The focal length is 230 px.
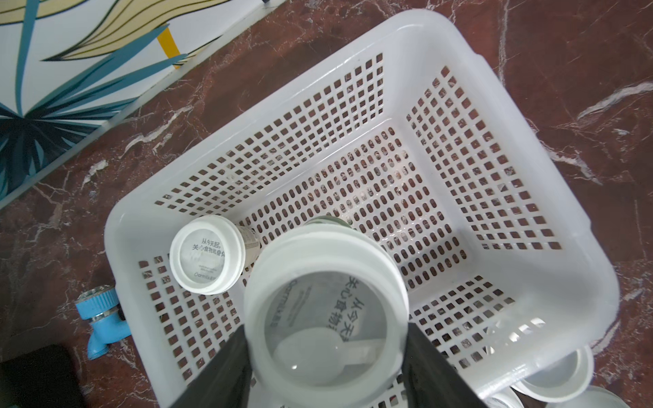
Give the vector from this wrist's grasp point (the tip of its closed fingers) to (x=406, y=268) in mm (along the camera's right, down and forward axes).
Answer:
(94, 21, 172)

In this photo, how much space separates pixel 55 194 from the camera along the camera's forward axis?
0.344m

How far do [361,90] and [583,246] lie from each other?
206mm

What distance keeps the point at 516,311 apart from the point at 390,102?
0.218 metres

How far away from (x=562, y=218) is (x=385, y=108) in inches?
7.14

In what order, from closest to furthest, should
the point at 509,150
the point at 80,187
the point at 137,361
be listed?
the point at 509,150 < the point at 137,361 < the point at 80,187

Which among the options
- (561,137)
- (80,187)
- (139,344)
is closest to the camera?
(139,344)

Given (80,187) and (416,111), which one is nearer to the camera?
(416,111)

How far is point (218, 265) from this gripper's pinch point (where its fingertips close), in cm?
16.1

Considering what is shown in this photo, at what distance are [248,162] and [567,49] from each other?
1.259ft

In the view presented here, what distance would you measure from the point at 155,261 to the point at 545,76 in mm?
472

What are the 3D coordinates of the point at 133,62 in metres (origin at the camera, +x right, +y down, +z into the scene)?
(-0.263, -0.179, 0.312)

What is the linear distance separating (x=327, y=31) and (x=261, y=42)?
0.298 ft

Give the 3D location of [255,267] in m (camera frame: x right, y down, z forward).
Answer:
(-0.029, 0.025, 0.094)

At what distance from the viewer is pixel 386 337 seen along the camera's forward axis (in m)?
0.090

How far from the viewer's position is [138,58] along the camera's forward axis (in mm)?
311

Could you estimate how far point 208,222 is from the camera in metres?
0.218

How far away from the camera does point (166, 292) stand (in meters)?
0.224

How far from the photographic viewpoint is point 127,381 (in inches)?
12.23

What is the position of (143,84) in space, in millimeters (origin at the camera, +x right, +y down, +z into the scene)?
(-273, -166, 341)

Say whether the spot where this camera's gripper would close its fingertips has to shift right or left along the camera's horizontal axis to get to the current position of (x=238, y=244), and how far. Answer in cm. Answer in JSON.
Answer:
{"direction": "left", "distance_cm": 8.4}

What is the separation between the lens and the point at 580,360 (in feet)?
0.596

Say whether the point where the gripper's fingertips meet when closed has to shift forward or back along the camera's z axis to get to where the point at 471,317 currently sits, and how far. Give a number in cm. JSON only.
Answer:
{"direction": "forward", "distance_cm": 11.1}

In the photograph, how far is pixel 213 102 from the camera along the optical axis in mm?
319

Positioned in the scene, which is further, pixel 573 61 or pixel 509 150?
pixel 573 61

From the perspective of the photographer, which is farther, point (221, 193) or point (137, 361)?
point (137, 361)

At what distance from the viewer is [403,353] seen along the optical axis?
0.088 meters
